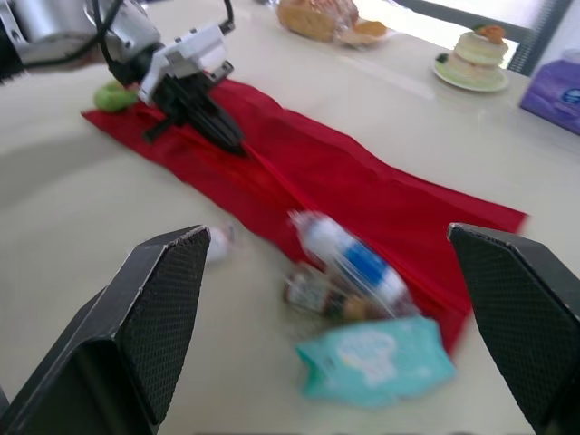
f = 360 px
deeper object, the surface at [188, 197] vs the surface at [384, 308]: surface at [188, 197]
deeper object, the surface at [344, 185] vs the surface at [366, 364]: surface at [344, 185]
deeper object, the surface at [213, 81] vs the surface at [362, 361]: surface at [213, 81]
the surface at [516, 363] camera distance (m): 0.073
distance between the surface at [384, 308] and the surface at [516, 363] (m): 0.183
